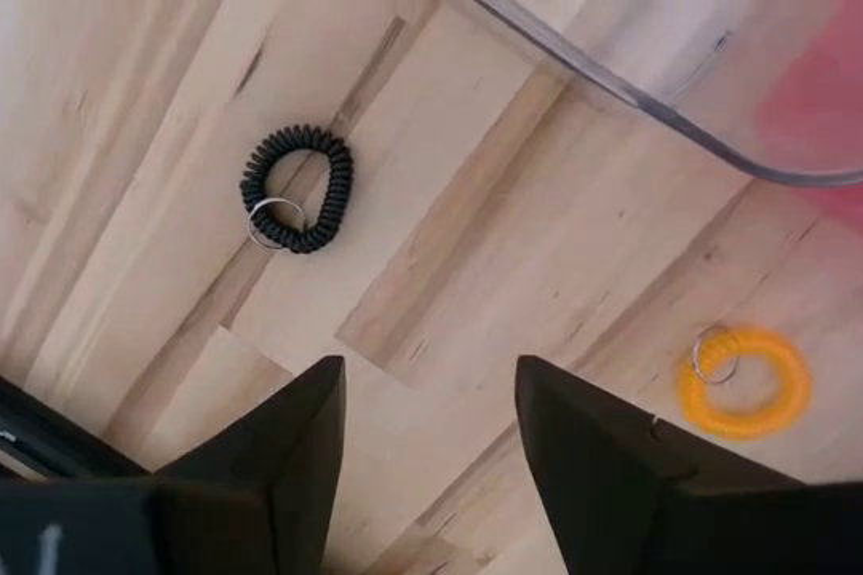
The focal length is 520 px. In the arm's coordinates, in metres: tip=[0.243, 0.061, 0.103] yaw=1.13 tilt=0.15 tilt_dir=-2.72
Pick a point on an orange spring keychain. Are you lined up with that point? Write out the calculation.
Orange spring keychain: at (724, 344)
Going straight down, the gripper lands at: (443, 267)
Offset right in the image ≈ 0.119 m
Offset up in the image ≈ -0.029 m
Image right, in the arm's axes = (cos(yaw), sin(yaw)) = (cos(1.13), sin(1.13)) = (0.427, 0.904)
Image up, in the arm's axes = (-sin(yaw), cos(yaw)) = (-0.904, 0.427)
Move = offset right × image right + offset up × image up = 0.119 × (0.427, 0.904) + (-0.029) × (-0.904, 0.427) = (0.077, 0.095) m
Goal = tip + move = (0.243, 0.061) + (0.077, 0.095) = (0.320, 0.156) m
Distance to move = √(0.077² + 0.095²) = 0.122 m
Lined up (within 0.02 m)? 0.122 ≥ 0.02, so no
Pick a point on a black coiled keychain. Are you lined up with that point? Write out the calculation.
Black coiled keychain: at (294, 138)
Going straight down, the gripper lands at: (443, 267)
Offset right in the image ≈ -0.060 m
Offset up in the image ≈ 0.056 m
Image right, in the arm's axes = (cos(yaw), sin(yaw)) = (cos(1.13), sin(1.13)) = (0.427, 0.904)
Image up, in the arm's axes = (-sin(yaw), cos(yaw)) = (-0.904, 0.427)
Move = offset right × image right + offset up × image up = -0.060 × (0.427, 0.904) + 0.056 × (-0.904, 0.427) = (-0.076, -0.030) m
Goal = tip + move = (0.243, 0.061) + (-0.076, -0.030) = (0.167, 0.031) m
Distance to move = √((-0.076)² + (-0.030)²) = 0.082 m
Lined up (within 0.02 m)? 0.082 ≥ 0.02, so no
